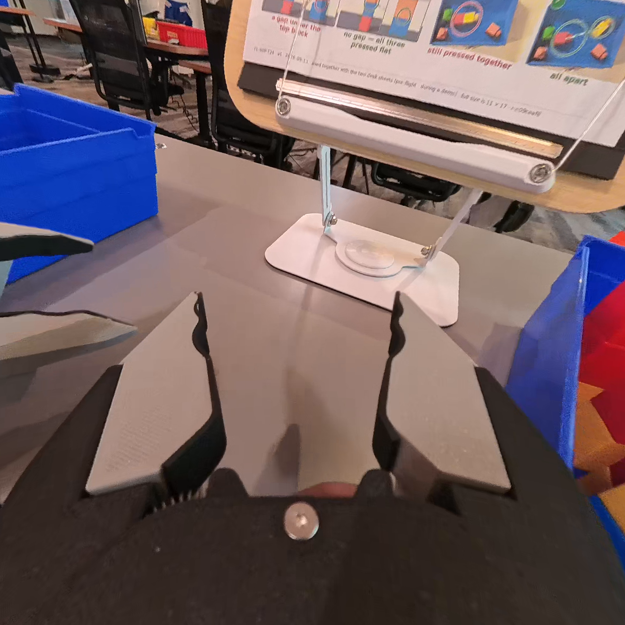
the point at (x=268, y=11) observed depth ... 236 mm
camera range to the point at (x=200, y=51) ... 2166 mm
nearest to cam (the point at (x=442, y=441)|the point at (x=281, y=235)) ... the point at (x=442, y=441)
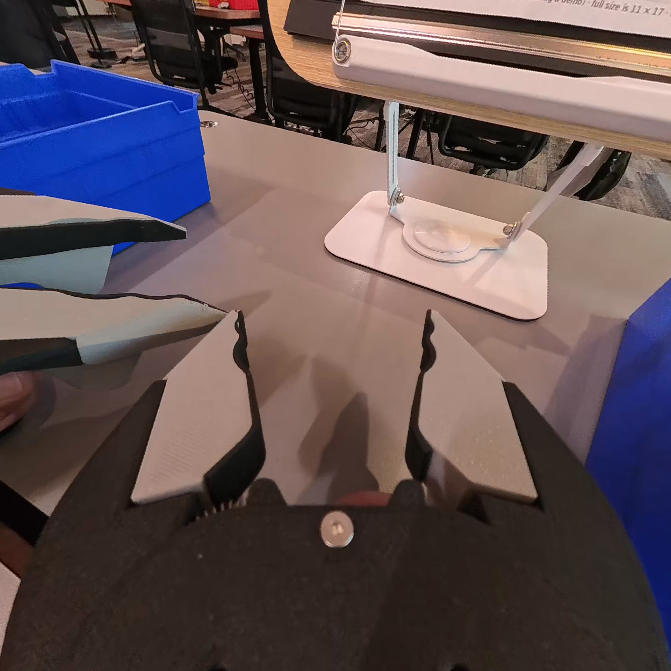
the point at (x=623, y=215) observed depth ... 391 mm
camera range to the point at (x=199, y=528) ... 49 mm
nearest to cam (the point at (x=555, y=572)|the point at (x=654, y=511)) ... the point at (x=555, y=572)
